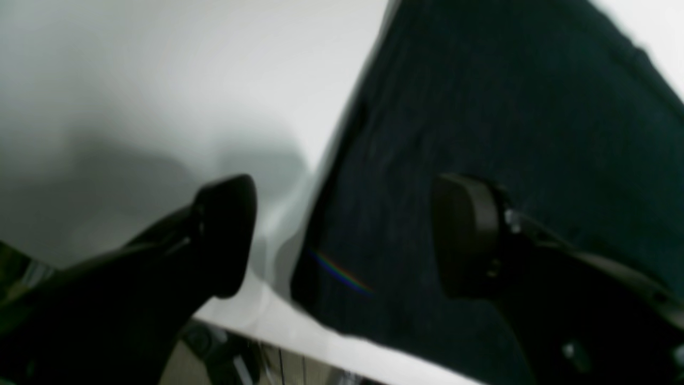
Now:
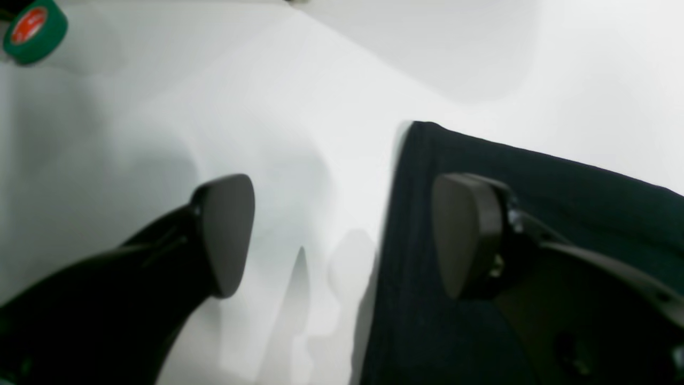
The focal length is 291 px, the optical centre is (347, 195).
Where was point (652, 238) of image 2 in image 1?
[606, 35]
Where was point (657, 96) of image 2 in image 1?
out of view
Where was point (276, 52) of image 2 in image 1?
out of view
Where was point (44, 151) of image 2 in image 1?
out of view
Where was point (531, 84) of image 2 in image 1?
out of view
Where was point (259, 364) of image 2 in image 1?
[304, 19]
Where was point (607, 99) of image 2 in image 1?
out of view
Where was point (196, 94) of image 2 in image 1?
out of view
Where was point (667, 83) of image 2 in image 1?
out of view
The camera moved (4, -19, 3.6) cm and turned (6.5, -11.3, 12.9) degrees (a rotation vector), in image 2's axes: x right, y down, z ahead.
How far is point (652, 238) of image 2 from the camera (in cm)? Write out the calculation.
In image 1: (606, 35)
Lens distortion: small
Corrected for the turn = (606, 35) rotated by (-6.5, 11.3, -12.9) degrees = (656, -18)
Shift in y = -18 - 238 = -256 px
Pixels from centre = -18 - 195 = -213 px
Depth = (focal length * move down - pixels from centre * move ahead) / shift = (291 * (-19) - (-213) * 3.6) / (-256) = (-5529 - (-766.8)) / (-256) = -4762.2 / (-256) = 18.6 cm
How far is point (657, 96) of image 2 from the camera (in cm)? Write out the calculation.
In image 1: out of view, so can't triangulate
Depth ~ 20.5 cm
